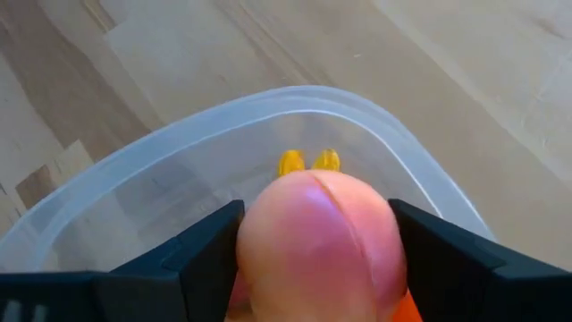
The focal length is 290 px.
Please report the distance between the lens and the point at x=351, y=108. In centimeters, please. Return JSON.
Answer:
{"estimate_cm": 15}
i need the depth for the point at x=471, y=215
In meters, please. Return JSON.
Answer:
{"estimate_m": 0.14}
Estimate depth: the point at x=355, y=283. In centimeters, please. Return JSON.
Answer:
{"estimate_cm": 7}
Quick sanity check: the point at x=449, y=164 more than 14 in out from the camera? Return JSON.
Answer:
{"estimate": false}
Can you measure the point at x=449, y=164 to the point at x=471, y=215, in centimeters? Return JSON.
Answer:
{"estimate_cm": 3}
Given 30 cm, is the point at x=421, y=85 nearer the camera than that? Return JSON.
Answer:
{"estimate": true}
